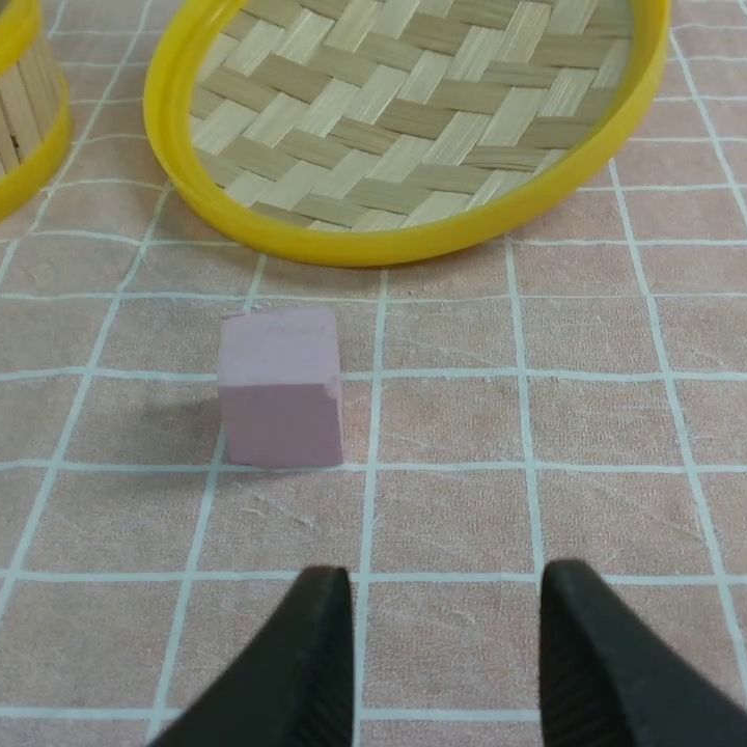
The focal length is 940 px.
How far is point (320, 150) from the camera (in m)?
0.413
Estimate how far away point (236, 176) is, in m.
0.407
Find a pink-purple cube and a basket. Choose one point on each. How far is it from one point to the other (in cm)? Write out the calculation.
Pink-purple cube: at (281, 392), depth ≈ 26.9 cm
Basket: at (372, 128), depth ≈ 41.7 cm
Gap in the image plane ≈ 11.9 cm
Depth gap = 41.7 - 26.9 = 14.8 cm
Straight-line distance = sqrt(gap in the image plane^2 + depth gap^2) = sqrt(11.9^2 + 14.8^2) = 19.0 cm
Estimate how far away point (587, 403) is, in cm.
30.8
